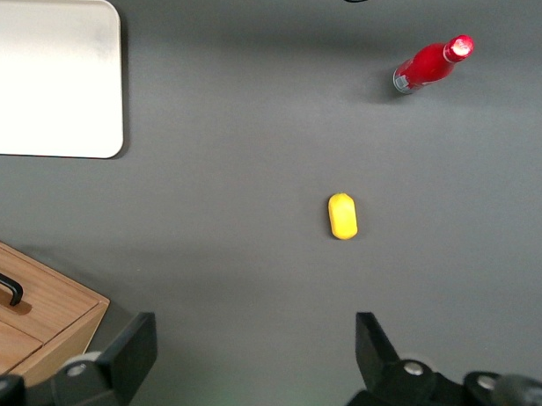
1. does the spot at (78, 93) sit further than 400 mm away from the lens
Yes
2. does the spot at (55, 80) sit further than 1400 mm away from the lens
No
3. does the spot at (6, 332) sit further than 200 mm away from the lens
Yes
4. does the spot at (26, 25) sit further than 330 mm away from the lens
Yes
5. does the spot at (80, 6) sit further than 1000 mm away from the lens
No
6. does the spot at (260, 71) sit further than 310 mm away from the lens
Yes
